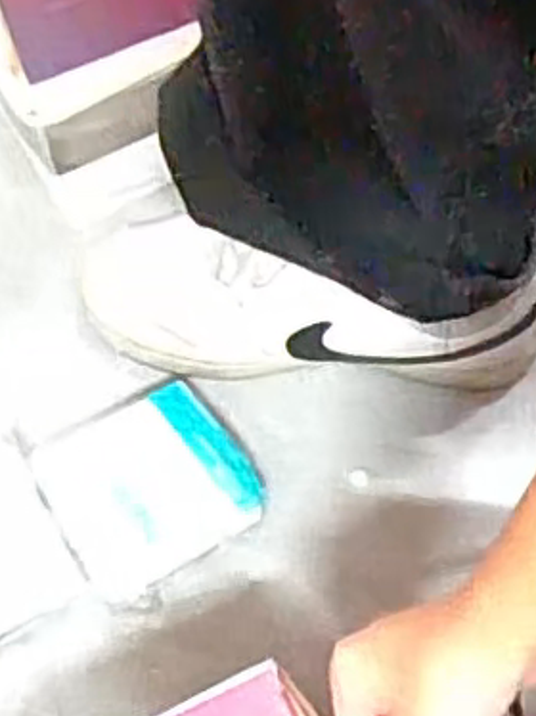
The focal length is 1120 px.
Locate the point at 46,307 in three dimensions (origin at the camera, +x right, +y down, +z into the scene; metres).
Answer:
(-0.127, -0.028, 0.647)

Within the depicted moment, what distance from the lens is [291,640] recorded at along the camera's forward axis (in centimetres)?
54.7

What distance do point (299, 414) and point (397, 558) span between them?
0.09 metres

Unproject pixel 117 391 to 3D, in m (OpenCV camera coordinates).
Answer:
(-0.080, 0.018, 0.600)

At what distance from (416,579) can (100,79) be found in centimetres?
29.6

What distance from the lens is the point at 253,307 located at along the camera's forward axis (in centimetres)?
55.2

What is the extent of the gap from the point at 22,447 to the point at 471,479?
0.23 metres

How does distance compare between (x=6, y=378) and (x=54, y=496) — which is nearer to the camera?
(x=54, y=496)

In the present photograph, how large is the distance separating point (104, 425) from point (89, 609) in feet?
0.31

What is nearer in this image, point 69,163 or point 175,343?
point 175,343

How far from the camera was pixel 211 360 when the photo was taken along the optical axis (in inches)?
23.09

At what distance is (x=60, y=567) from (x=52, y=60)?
9.75 inches

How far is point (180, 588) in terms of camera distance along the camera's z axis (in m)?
0.55

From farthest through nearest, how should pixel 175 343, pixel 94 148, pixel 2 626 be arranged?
1. pixel 94 148
2. pixel 175 343
3. pixel 2 626

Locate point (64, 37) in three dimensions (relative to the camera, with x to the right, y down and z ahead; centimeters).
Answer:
(-9.8, -15.2, 55.9)

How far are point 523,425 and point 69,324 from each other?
254 mm

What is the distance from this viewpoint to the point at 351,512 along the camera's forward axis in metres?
0.57

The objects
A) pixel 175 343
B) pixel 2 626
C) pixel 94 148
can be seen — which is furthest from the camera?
pixel 94 148

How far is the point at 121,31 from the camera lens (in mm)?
572

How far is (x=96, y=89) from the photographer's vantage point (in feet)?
1.91

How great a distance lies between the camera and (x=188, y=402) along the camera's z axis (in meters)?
0.57

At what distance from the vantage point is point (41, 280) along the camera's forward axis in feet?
2.15

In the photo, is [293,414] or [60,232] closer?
[293,414]
